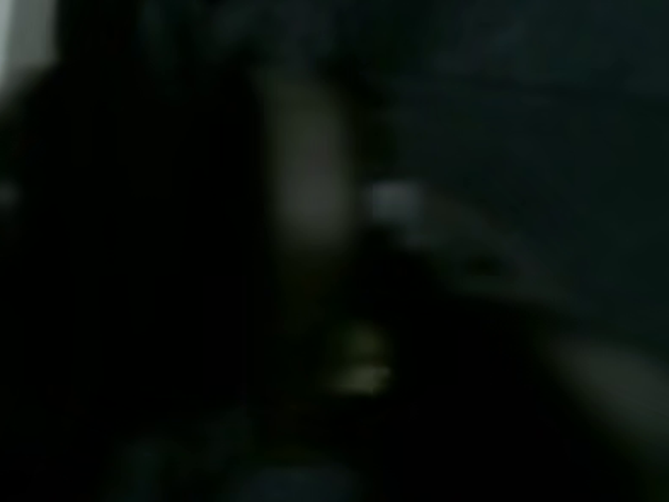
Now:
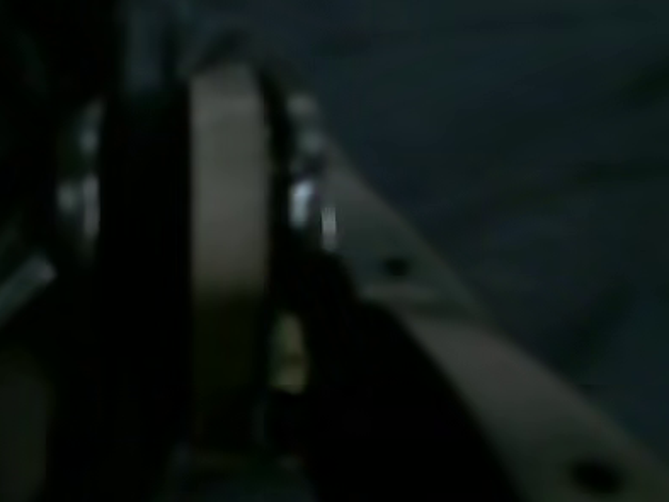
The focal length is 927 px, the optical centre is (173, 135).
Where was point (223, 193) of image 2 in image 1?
moved
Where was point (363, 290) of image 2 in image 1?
on the gripper
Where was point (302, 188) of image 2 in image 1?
on the gripper
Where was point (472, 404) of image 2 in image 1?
on the gripper
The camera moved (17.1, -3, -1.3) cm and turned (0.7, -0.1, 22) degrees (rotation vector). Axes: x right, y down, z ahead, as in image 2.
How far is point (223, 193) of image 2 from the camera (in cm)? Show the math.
Same point in image 1: it moved, so can't triangulate
Estimated depth ~ 9.8 cm
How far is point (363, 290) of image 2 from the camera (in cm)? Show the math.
Same point in image 1: it moves with the camera, so can't triangulate
Estimated depth ~ 8.0 cm
